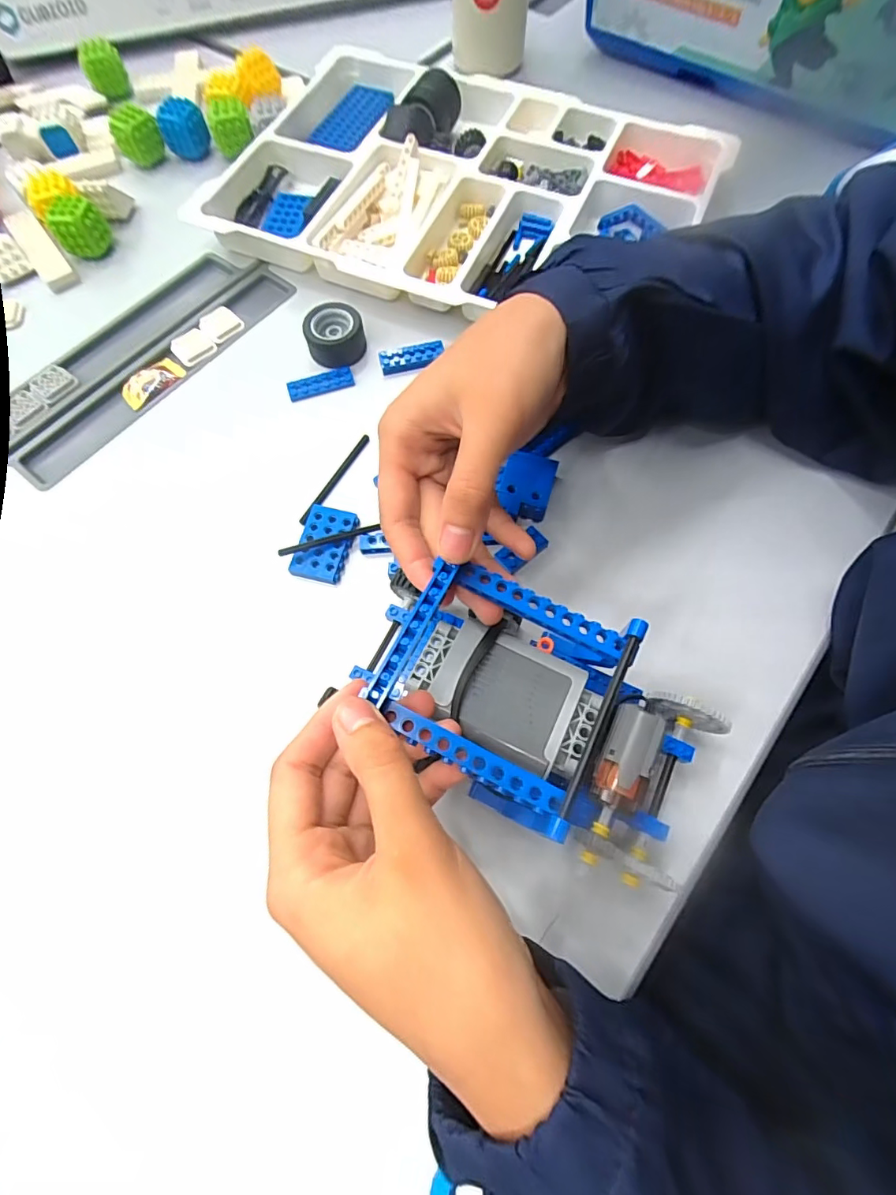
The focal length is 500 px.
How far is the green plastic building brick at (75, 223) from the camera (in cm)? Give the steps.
Edges: (56, 197), (103, 258)
True size ≈ 6.4 cm
Size in the image = √((103 − 56)² + (258 − 197)²) = 77 px
Depth = focal length × true size / size in the image = 500 × 6.4 / 77 = 41.6 cm
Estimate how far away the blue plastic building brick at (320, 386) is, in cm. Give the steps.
Edges: (288, 394), (353, 374)
True size ≈ 5.0 cm
Size in the image = √((353 − 288)² + (394 − 374)²) = 68 px
Depth = focal length × true size / size in the image = 500 × 5.0 / 68 = 36.8 cm
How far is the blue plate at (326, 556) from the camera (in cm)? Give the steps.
Edges: (336, 509), (311, 580)
True size ≈ 4.7 cm
Size in the image = √((336 − 311)² + (580 − 509)²) = 75 px
Depth = focal length × true size / size in the image = 500 × 4.7 / 75 = 31.3 cm
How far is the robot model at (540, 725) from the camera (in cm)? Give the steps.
Edges: (355, 667), (664, 839)
True size ≈ 16.0 cm
Size in the image = √((664 − 355)² + (839 − 667)²) = 354 px
Depth = focal length × true size / size in the image = 500 × 16.0 / 354 = 22.6 cm
